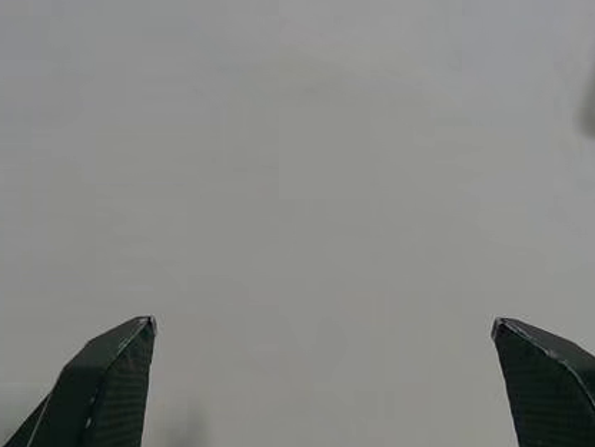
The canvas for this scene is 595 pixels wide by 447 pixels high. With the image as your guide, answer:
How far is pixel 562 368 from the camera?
83 mm

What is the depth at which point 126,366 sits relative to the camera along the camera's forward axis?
0.290 feet

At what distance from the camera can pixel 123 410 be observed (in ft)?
0.28

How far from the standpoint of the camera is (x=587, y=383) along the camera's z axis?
0.259ft

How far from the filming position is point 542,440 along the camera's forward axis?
8.9cm

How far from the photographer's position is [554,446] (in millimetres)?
85

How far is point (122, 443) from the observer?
8.4 cm

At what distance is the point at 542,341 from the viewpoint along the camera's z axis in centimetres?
9.3
